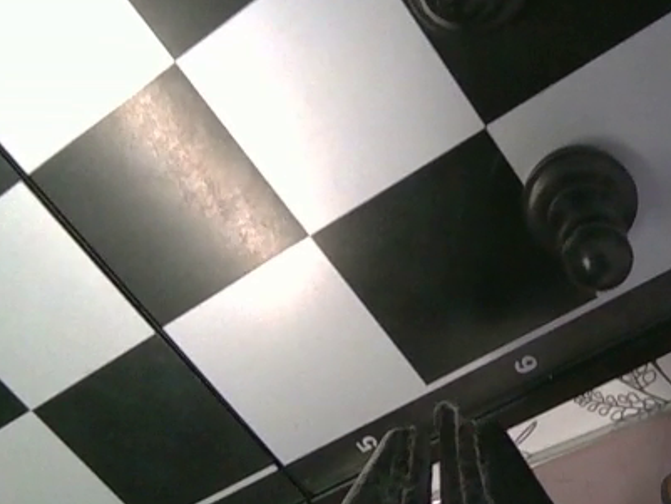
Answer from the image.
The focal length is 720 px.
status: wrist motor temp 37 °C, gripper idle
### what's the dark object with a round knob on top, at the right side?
a black chess pawn

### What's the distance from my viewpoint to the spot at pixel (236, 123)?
I'd estimate 10.5 centimeters.

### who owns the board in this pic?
can't tell from the photo

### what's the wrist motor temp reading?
The wrist motor temp is 37 °C.

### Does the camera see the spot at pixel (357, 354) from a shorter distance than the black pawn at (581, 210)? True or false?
False

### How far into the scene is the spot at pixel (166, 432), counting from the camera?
The spot at pixel (166, 432) sits about 13.4 centimeters away.

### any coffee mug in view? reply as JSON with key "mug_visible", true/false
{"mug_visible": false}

